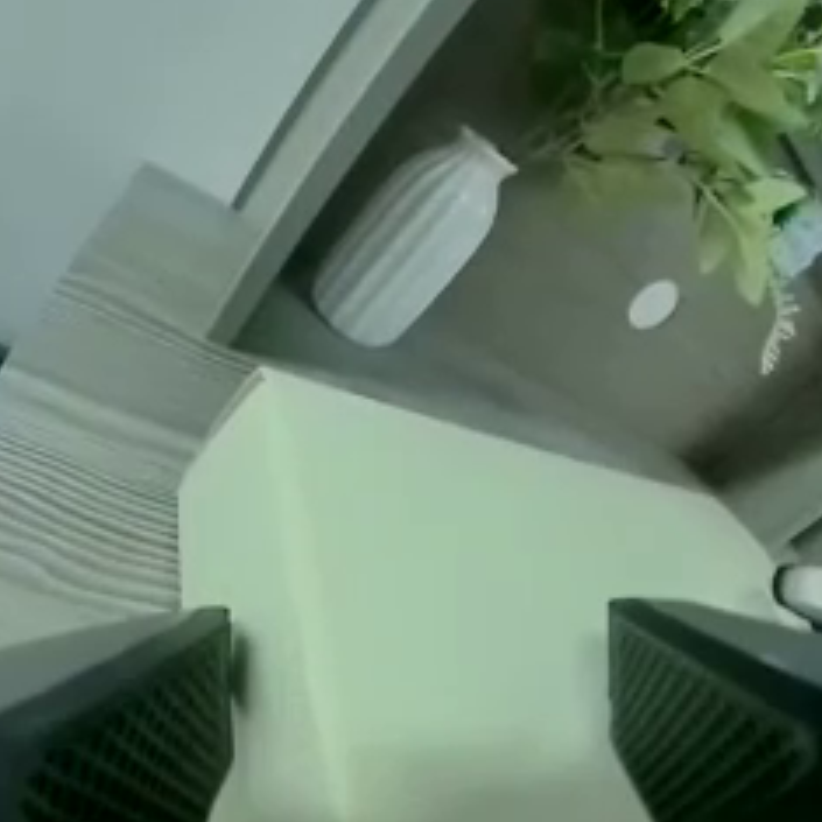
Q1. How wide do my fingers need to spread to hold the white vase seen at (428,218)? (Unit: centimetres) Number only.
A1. 6.1

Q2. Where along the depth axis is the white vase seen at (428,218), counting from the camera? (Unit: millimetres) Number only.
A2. 258

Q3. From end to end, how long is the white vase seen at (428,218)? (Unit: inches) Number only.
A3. 5.0

